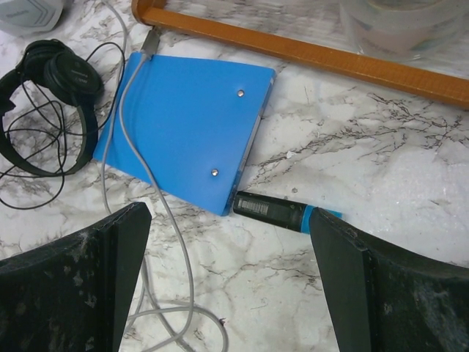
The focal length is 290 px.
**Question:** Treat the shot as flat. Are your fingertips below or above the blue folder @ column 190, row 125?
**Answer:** Below.

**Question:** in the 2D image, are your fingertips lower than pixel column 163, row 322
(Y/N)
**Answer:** N.

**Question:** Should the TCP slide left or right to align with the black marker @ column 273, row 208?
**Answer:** right

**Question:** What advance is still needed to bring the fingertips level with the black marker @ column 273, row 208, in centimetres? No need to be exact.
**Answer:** 8

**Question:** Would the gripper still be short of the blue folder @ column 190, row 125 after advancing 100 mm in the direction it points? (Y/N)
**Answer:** Y.

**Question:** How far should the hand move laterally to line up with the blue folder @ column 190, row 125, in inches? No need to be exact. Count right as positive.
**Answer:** -2

